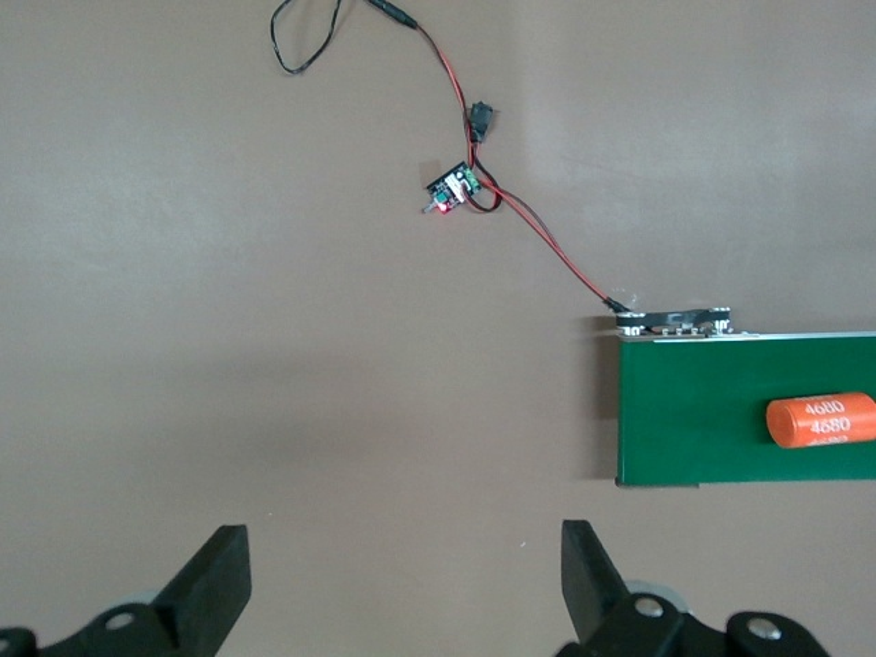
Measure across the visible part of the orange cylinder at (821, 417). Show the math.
True size: about 4.6 cm
Edges: (819, 395), (824, 444)
Size in pixels = sqrt((824 - 819)^2 + (444 - 395)^2) = 49 px
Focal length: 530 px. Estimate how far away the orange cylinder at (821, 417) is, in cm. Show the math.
Depth = focal length * true size / size in pixels = 530 * 4.6 / 49 = 49.8 cm
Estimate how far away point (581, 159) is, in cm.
56.5
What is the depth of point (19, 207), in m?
0.595
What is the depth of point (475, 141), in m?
0.564
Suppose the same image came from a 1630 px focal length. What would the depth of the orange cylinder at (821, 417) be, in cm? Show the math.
Depth = focal length * true size / size in pixels = 1630 * 4.6 / 49 = 153.0 cm
